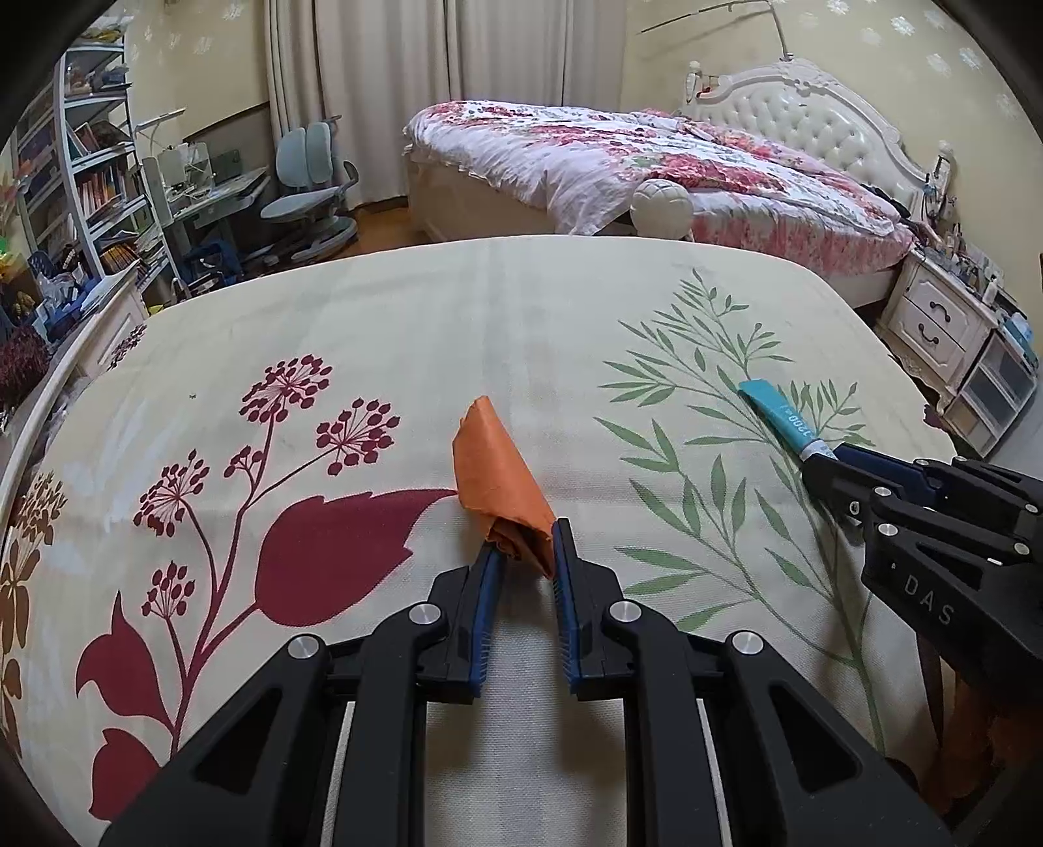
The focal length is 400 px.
The estimated width of the folded orange wrapper at (499,468) is two centimetres.
Straight-line distance, the cream bedspread at (522,311) to the pale blue chair at (307,174): two hundred thirty-eight centimetres.
Comparing the pale blue chair at (307,174) and the cream bedspread at (522,311), the smaller distance from the camera belongs to the cream bedspread.
The longest measurement of the folded orange wrapper at (499,468) is around five centimetres.
